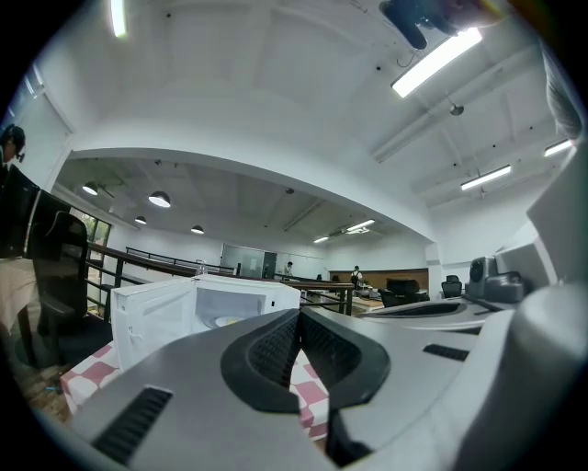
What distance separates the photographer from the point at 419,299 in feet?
3.15

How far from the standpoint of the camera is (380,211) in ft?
6.89

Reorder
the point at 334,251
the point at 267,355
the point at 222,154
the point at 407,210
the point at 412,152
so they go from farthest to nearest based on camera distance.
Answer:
1. the point at 334,251
2. the point at 407,210
3. the point at 412,152
4. the point at 222,154
5. the point at 267,355

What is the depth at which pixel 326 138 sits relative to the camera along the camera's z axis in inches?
79.06

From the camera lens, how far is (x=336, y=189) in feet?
5.88

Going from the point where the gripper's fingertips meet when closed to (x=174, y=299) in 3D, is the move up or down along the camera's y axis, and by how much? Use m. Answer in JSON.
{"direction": "down", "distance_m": 0.108}

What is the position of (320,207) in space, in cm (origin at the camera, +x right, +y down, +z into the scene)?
(80.8, -106.5, 452.8)

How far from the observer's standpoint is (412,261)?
3.69 metres

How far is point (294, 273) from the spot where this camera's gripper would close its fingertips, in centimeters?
589.4

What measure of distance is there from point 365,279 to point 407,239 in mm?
2266

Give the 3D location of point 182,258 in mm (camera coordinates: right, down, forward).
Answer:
(-4458, 735, 4542)

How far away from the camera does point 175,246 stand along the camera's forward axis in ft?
14.78

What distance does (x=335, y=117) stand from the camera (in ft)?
6.28

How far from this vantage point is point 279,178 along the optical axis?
1.57 metres

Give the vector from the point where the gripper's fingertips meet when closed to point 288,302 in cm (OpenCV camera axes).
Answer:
(-4.1, 20.7, 43.5)

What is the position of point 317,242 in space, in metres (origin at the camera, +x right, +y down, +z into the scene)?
(0.963, 0.140, 6.174)

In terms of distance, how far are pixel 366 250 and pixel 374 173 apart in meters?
3.79

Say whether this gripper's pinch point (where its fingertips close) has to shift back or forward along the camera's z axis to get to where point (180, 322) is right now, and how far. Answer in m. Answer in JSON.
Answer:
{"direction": "forward", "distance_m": 0.212}

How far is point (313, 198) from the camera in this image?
4190mm

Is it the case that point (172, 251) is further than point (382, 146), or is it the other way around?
point (172, 251)

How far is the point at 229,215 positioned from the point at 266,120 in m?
4.62

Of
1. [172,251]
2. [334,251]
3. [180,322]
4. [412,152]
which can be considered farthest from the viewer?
[334,251]

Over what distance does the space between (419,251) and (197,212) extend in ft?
27.24

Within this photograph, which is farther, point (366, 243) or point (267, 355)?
point (366, 243)

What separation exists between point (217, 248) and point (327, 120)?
549.4 centimetres

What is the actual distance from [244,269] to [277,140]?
5116mm

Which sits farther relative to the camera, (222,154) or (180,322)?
(222,154)
